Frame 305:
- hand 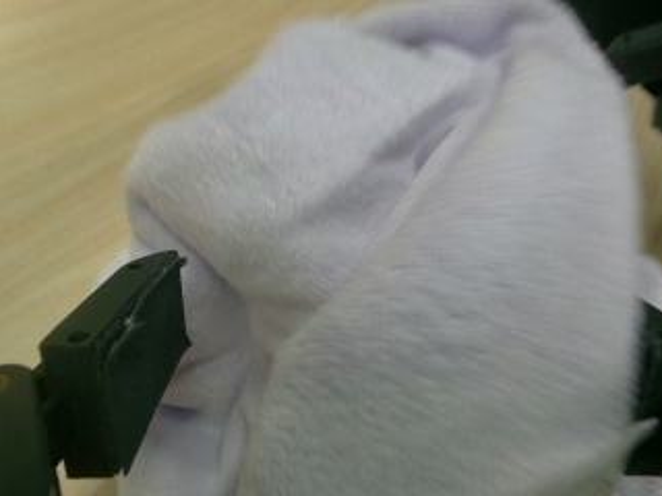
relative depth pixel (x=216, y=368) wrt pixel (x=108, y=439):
6.6 cm.
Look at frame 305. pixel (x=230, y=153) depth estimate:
13.4 cm.
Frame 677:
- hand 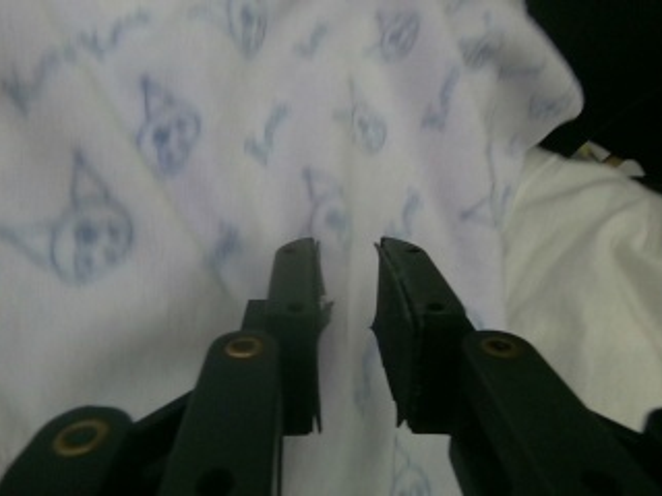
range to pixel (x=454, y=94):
19.2 cm.
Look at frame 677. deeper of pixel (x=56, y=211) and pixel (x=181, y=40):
Pixel (x=181, y=40).
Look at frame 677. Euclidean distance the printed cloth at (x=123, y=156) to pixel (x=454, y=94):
13.5 cm.
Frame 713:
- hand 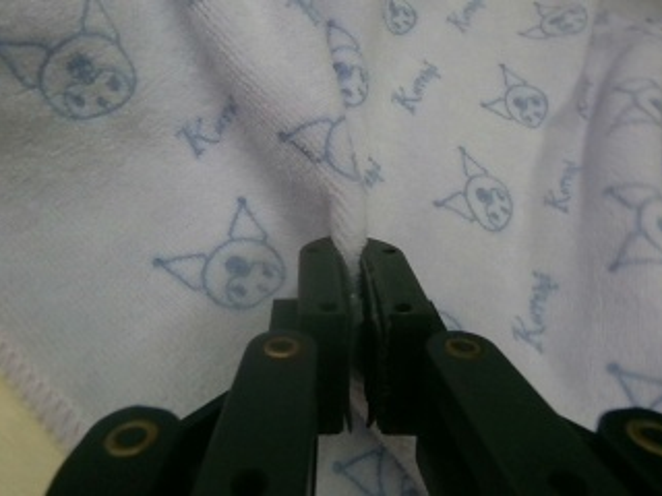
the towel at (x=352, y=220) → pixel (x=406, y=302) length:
3.3 cm.
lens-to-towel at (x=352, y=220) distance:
10.9 cm.
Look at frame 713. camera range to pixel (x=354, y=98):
16.4 cm.
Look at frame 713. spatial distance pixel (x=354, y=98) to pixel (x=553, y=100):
10.0 cm.
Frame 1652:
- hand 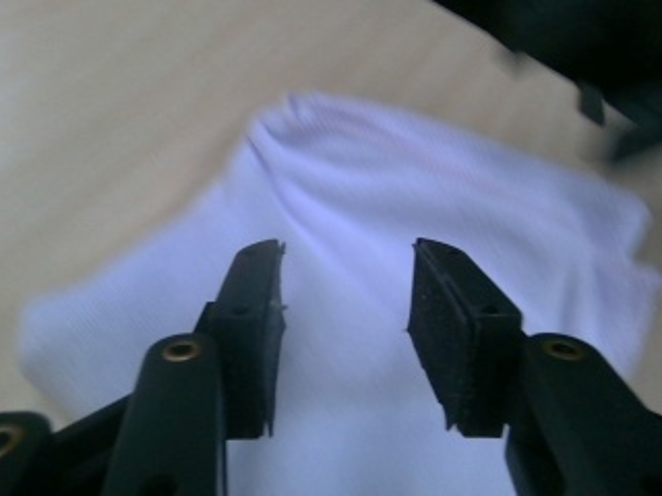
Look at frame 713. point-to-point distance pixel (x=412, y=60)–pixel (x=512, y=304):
10.5 cm.
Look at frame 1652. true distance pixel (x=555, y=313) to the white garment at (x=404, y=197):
11.3 cm.
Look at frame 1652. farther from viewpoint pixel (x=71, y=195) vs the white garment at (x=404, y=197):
The white garment at (x=404, y=197).
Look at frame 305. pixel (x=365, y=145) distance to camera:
13.7 cm.
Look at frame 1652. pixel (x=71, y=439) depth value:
6.0 cm.
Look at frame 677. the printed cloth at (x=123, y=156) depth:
12.7 cm.
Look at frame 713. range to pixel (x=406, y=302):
8.1 cm.
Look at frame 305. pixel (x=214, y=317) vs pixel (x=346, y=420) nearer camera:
Pixel (x=346, y=420).
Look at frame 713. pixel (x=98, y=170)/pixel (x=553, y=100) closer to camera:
Pixel (x=98, y=170).
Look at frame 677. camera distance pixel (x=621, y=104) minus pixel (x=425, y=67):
22.1 cm.
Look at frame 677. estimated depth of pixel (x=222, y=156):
14.4 cm.
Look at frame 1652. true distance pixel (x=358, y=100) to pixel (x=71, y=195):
20.2 cm.
